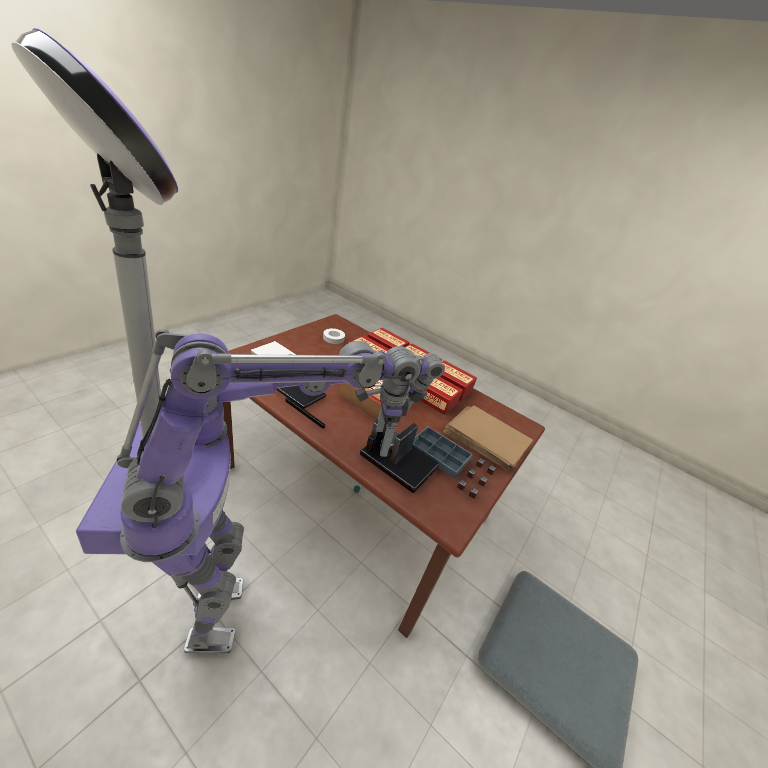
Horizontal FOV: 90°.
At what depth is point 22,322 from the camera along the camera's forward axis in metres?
2.451

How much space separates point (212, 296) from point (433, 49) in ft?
8.835

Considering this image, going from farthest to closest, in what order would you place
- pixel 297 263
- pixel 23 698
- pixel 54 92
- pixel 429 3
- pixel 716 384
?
pixel 297 263
pixel 429 3
pixel 716 384
pixel 23 698
pixel 54 92

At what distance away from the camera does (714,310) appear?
99.98 inches

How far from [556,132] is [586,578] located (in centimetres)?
289.8

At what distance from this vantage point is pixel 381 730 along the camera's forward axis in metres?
1.397

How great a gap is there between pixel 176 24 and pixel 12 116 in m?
1.106

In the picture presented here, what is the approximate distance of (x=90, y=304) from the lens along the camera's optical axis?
8.881 feet

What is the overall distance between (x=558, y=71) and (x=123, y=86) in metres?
2.768

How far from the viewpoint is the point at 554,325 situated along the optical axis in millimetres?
3195

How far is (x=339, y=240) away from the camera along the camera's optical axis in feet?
13.952

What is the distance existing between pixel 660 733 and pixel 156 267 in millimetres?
3938

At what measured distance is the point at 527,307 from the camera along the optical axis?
3275 mm

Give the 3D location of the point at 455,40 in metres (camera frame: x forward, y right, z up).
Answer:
(2.867, 0.536, 2.576)

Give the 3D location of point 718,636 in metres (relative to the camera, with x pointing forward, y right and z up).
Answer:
(1.923, 1.683, -1.270)

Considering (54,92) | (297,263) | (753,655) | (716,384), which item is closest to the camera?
(54,92)

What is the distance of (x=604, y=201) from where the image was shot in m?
2.681

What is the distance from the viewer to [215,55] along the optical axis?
2.586 m

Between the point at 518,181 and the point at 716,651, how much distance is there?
3.127 m

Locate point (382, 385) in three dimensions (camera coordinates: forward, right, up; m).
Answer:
(0.941, -0.004, -0.004)

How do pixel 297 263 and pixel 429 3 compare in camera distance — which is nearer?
pixel 429 3

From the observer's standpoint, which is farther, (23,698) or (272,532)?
(272,532)
